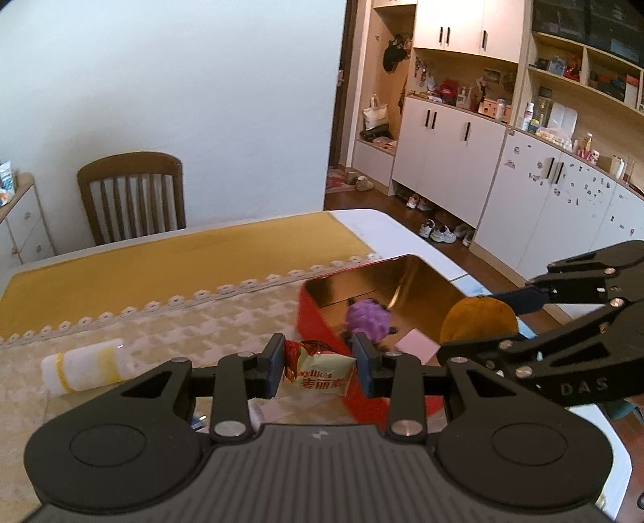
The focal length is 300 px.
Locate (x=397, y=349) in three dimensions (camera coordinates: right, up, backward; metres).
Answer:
(0.089, -0.091, -0.324)

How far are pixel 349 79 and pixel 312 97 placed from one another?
1.96 m

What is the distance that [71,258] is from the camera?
0.41m

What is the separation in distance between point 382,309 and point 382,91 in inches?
122.26

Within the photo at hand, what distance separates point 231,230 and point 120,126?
30.13 inches

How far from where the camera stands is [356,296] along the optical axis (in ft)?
1.29

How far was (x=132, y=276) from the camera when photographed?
39.5 cm

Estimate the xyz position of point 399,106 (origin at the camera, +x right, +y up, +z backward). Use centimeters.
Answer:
(73.7, 149.2, -240.1)

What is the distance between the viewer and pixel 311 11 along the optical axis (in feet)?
2.89

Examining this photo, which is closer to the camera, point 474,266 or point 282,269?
point 282,269

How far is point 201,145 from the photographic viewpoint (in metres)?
1.03

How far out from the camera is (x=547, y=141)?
1.33 meters

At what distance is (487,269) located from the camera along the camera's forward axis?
189.2 cm

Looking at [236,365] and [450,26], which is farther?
[450,26]

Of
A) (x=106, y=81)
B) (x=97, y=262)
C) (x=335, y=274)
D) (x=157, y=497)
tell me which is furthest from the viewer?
(x=106, y=81)

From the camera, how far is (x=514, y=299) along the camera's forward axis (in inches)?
6.52

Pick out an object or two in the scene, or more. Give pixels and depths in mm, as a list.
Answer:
- pink card [417,344]: 329 mm
- wooden chair [132,196]: 957 mm
- red tin box [318,317]: 294 mm
- purple toy [368,315]: 316 mm
- orange [479,320]: 151 mm

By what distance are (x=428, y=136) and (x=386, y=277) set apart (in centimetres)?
218.2
